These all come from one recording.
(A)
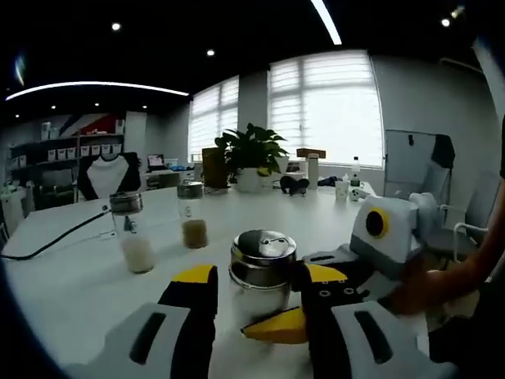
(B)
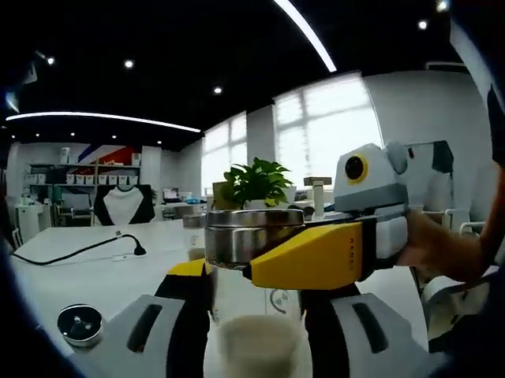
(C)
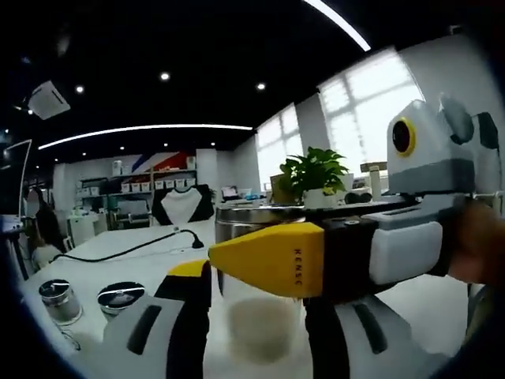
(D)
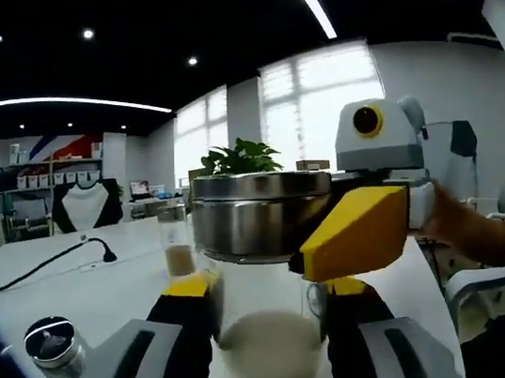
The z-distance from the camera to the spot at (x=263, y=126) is 2.7 meters.
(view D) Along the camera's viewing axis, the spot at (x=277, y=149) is 2.6 meters out.
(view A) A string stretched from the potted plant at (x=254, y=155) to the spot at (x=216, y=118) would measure 2.9 meters.
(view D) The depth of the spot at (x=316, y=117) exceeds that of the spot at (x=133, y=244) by 1.8 meters.
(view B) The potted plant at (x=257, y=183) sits 0.9 meters from the camera.
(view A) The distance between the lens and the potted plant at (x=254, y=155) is 0.9 meters.
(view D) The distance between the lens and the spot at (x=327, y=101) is 2.2 meters.
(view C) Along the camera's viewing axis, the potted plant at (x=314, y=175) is 0.8 meters out.
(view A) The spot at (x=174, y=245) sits 0.3 meters from the camera.
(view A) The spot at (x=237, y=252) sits 0.1 meters from the camera.
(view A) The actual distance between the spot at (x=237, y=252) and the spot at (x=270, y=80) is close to 3.0 meters.
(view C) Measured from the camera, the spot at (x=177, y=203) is 1.1 meters away.
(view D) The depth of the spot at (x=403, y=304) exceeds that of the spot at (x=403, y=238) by 0.1 meters.
